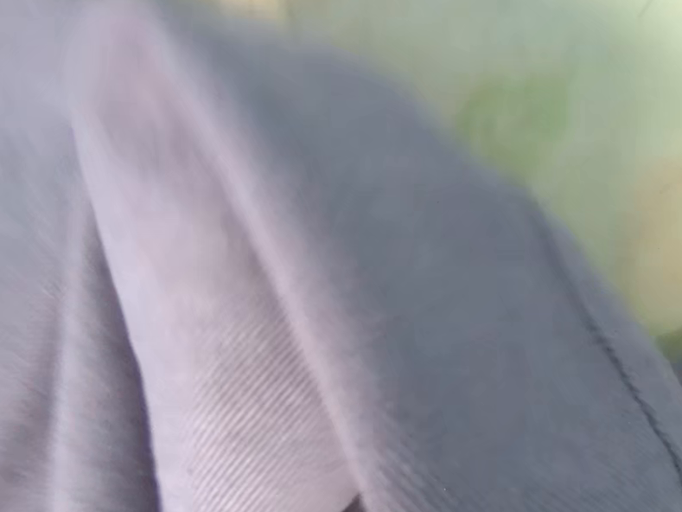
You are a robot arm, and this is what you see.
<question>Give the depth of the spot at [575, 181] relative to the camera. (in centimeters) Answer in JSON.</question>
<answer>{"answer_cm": 16.1}</answer>
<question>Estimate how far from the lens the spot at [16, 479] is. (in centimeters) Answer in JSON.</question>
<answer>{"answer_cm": 16.3}</answer>
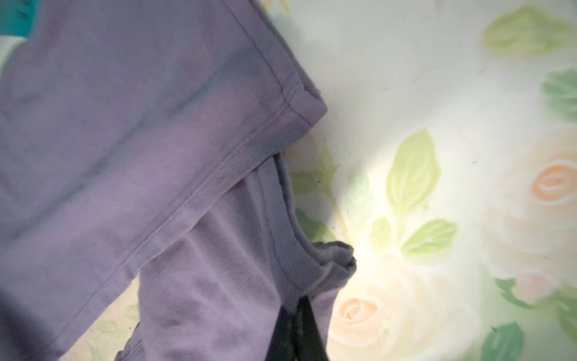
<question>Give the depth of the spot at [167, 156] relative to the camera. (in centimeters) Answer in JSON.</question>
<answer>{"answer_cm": 16.4}</answer>
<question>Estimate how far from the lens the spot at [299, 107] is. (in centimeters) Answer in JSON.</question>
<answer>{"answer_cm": 13.8}</answer>
